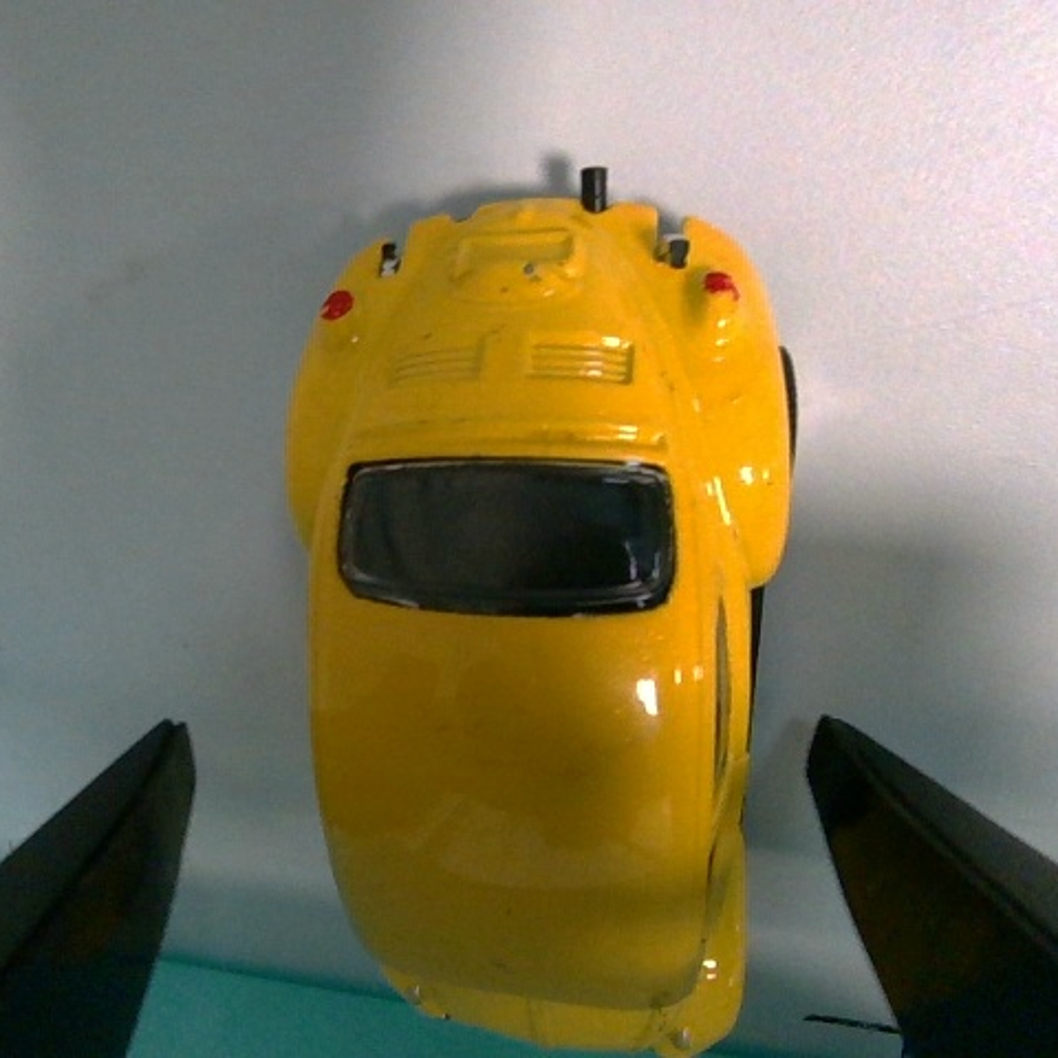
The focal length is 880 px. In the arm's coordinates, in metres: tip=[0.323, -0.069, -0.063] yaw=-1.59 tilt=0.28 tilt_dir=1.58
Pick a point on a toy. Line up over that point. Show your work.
Toy: at (530, 664)
Where the gripper would land: (484, 726)
Error right in the picture ≈ 0.006 m
Error up in the picture ≈ 0.028 m
Picture right, in the arm's axes = (cos(yaw), sin(yaw)) = (cos(-1.59), sin(-1.59)) = (-0.019, -1.000)
Picture up, in the arm's axes = (-sin(yaw), cos(yaw)) = (1.000, -0.019)
Move = error right × picture right + error up × picture up = 0.006 × (-0.019, -1.000) + 0.028 × (1.000, -0.019) = (0.028, -0.007) m
Goal = tip + move = (0.323, -0.069) + (0.028, -0.007) = (0.351, -0.076) m
Length of the move = √(0.028² + (-0.007)²) = 0.029 m
Lined up before moving (within 0.02 m)? 0.029 ≥ 0.02, so no
